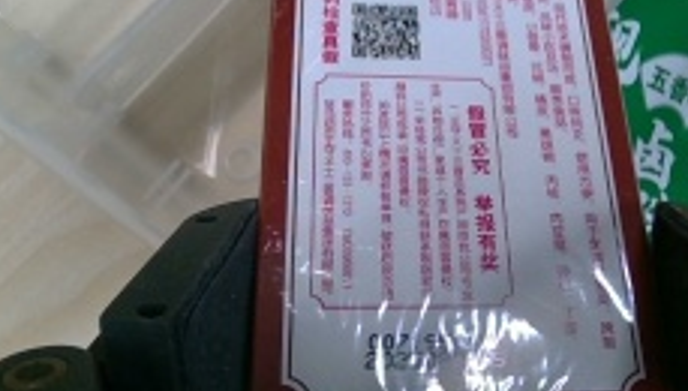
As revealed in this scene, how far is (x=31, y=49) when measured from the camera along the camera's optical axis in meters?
0.199

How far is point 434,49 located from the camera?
0.329 feet

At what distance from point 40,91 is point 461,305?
0.530 ft

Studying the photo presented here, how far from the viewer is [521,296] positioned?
84 mm

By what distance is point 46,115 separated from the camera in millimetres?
201

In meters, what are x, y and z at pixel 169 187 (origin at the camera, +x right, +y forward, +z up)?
(-0.053, 0.209, 0.002)

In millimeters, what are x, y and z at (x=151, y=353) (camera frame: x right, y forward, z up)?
(-19, 67, -16)

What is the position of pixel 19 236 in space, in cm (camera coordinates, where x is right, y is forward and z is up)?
(-9.5, 20.1, -1.2)

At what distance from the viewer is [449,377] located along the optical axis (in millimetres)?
79

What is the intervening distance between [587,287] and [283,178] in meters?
0.044

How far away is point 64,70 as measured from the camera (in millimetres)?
201

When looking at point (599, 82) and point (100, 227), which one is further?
point (100, 227)

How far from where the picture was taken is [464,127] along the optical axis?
9.5 centimetres

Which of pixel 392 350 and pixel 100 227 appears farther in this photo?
pixel 100 227

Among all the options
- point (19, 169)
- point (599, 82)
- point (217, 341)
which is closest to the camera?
point (217, 341)

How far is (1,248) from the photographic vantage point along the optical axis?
0.655 feet

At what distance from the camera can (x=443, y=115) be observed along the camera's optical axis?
0.096 m

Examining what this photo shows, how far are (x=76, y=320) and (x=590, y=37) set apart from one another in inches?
6.72

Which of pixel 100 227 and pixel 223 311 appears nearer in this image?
pixel 223 311

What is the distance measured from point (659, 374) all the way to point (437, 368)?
1.18 inches

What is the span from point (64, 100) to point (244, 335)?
0.473ft

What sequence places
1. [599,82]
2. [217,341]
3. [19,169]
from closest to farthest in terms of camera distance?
[217,341] < [599,82] < [19,169]

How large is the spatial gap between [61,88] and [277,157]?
133 mm
